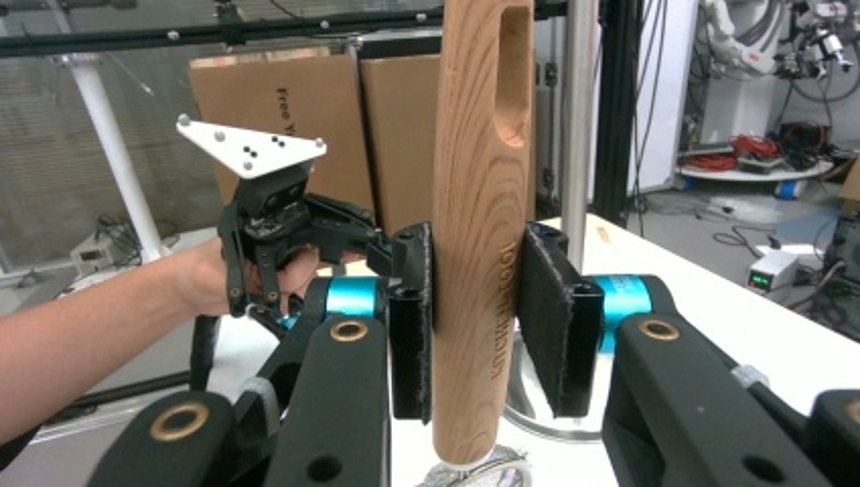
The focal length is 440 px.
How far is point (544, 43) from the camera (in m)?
2.05
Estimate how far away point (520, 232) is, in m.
0.10
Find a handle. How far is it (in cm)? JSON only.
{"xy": [487, 57], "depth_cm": 8.2}
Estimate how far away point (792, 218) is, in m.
2.24
